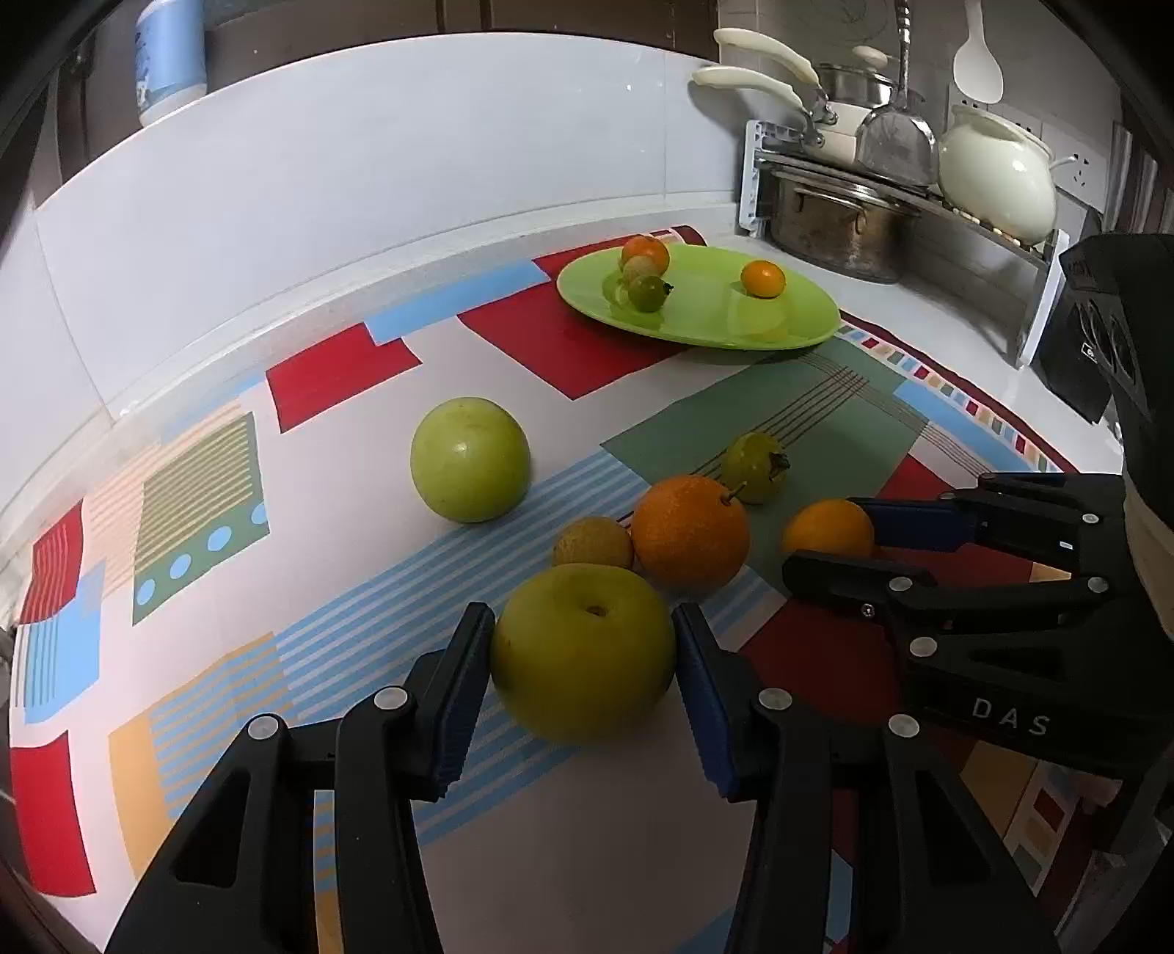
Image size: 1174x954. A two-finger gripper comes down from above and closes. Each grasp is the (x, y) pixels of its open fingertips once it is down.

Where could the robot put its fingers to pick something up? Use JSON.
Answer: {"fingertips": [[395, 504], [556, 458]]}

